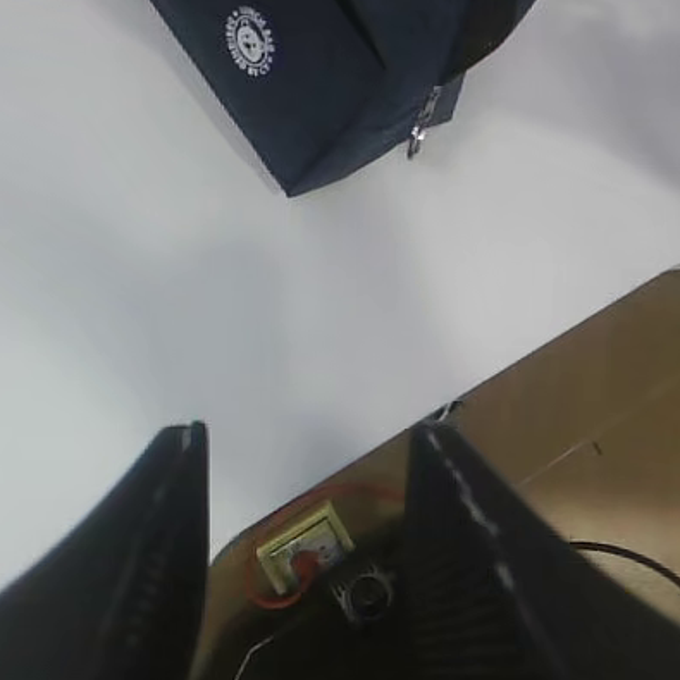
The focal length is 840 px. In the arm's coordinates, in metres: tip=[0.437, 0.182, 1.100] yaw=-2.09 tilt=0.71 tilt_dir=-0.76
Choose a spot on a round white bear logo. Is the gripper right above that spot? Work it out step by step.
Round white bear logo: at (250, 42)
Going straight down, the gripper lands at: (170, 532)
Error right in the image ≈ 0.023 m
Error up in the image ≈ 0.236 m
Image right, in the arm's axes = (cos(yaw), sin(yaw)) = (cos(-2.09), sin(-2.09)) = (-0.496, -0.868)
Image up, in the arm's axes = (-sin(yaw), cos(yaw)) = (0.868, -0.496)
Move = error right × image right + error up × image up = 0.023 × (-0.496, -0.868) + 0.236 × (0.868, -0.496) = (0.193, -0.137) m
New position = tip + move = (0.437, 0.182) + (0.193, -0.137) = (0.630, 0.045) m
Length of the move = √(0.193² + (-0.137)²) = 0.237 m
Lined up (within 0.02 m)? 0.237 ≥ 0.02, so no
